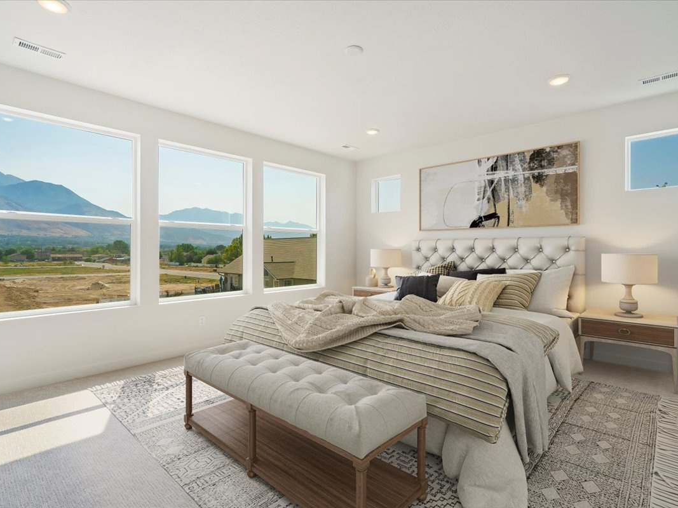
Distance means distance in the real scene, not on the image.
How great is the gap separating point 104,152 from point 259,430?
10.0 feet

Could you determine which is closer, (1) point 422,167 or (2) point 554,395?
(2) point 554,395

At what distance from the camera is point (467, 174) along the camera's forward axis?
4.59 m

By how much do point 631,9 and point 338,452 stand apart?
2970 mm

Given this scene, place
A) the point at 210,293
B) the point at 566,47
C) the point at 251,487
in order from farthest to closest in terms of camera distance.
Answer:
the point at 210,293 > the point at 566,47 > the point at 251,487

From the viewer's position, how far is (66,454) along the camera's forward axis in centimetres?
200

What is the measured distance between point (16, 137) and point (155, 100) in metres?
1.18

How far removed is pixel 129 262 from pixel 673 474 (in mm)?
4345

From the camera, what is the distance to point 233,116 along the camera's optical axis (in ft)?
12.8

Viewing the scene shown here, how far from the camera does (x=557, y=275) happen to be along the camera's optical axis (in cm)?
356

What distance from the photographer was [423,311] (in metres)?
2.62

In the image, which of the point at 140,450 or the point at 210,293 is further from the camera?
the point at 210,293

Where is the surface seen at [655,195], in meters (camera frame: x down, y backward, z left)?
(-0.56, -3.46, -2.98)

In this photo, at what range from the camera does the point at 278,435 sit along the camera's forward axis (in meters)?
2.08

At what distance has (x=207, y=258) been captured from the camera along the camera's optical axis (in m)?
4.27

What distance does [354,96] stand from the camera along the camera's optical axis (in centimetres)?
337

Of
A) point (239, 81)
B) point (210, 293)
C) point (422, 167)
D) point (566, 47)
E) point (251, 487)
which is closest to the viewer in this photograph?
point (251, 487)

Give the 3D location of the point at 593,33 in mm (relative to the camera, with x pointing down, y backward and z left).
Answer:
(-1476, -2439, -1696)

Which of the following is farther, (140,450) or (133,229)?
(133,229)

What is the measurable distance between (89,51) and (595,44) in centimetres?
364

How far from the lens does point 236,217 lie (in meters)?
4.52

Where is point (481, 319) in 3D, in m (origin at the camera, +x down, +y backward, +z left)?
(0.45, -2.47, -0.97)

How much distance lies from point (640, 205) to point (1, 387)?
5848 mm
